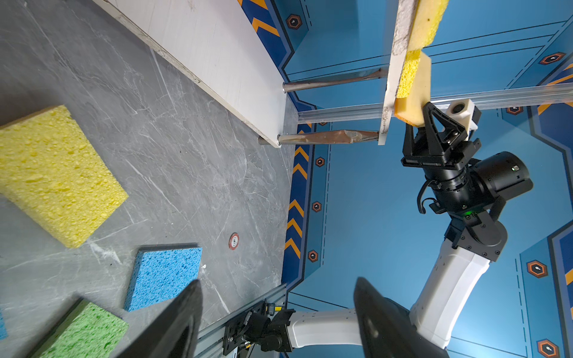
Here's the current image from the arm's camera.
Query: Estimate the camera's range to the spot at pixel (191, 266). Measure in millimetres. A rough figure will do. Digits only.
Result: 375
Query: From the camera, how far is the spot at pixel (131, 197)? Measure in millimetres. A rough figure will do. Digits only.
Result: 291
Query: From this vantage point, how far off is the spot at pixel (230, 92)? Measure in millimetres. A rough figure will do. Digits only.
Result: 387
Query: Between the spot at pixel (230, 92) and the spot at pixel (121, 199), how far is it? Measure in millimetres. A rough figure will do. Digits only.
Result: 245
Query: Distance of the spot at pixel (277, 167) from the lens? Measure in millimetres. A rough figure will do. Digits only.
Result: 754
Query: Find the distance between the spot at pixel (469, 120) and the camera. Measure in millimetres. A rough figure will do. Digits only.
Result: 353
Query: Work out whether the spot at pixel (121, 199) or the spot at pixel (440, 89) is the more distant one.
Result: spot at pixel (440, 89)
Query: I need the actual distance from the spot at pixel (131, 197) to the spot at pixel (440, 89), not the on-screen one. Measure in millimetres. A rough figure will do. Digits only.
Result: 985
